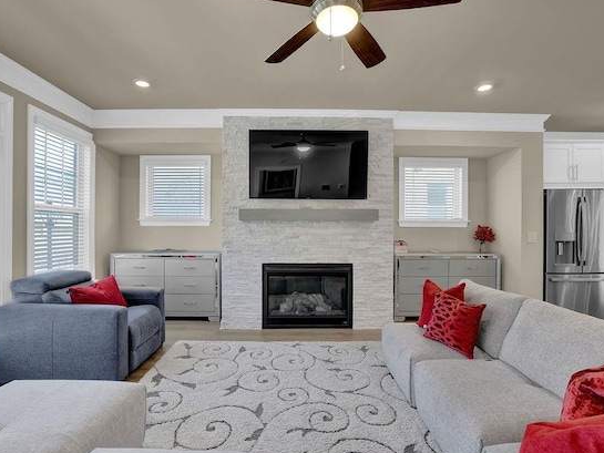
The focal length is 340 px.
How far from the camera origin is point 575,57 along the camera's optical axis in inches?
111

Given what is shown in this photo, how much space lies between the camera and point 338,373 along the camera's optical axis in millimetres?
2725

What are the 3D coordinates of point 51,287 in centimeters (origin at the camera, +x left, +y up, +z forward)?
(203, -49, 267)

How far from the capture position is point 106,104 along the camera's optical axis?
3789mm

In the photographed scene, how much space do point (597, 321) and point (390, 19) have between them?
214cm

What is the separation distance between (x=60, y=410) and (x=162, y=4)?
229 centimetres

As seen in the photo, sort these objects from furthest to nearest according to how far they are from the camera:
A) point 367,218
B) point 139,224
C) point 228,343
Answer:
point 139,224
point 367,218
point 228,343

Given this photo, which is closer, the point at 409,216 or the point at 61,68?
the point at 61,68

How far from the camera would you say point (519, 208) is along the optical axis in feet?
14.2

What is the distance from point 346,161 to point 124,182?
10.4 feet

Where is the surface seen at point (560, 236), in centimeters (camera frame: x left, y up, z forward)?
(-315, -12, 425)

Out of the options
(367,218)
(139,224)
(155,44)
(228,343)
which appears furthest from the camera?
(139,224)

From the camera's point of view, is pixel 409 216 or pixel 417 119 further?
pixel 409 216

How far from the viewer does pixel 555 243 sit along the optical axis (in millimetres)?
4259

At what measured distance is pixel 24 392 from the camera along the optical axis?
1500mm

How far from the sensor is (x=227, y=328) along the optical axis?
155 inches

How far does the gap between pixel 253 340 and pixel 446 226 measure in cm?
318

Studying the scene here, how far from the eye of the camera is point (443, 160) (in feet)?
16.2

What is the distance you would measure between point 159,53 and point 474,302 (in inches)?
123

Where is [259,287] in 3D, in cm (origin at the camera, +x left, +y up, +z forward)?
(51, -73, 401)

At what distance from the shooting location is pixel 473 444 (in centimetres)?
136

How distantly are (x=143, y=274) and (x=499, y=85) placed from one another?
14.8ft

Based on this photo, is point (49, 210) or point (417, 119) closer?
point (49, 210)
